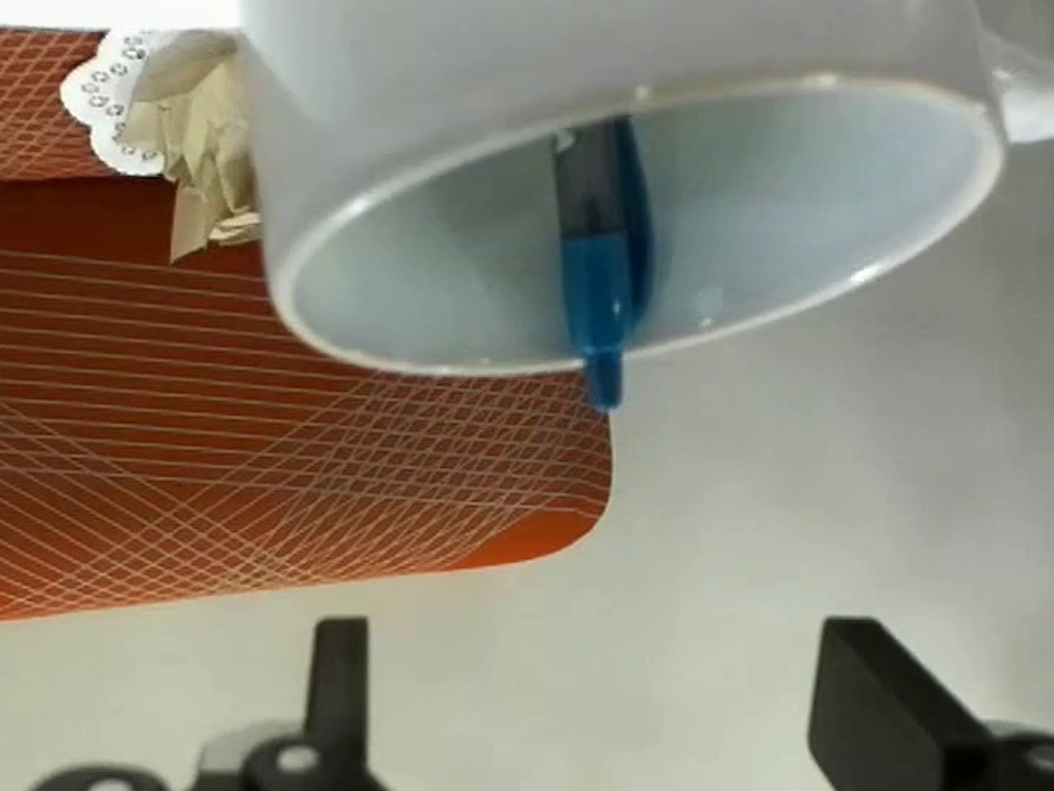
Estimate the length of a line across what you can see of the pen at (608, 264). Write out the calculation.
Real size: about 1.4 cm
Endpoints: (560, 268), (650, 261)
Size in the image = sqrt((650 - 560)^2 + (268 - 261)^2) = 90 px
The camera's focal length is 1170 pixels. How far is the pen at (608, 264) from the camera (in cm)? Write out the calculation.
Depth = focal length * real size / size in the image = 1170 * 1.4 / 90 = 18.2 cm
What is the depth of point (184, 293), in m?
0.963
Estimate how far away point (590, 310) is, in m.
0.184
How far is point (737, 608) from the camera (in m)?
1.208
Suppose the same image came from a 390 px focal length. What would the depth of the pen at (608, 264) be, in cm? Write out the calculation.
Depth = focal length * real size / size in the image = 390 * 1.4 / 90 = 6.1 cm
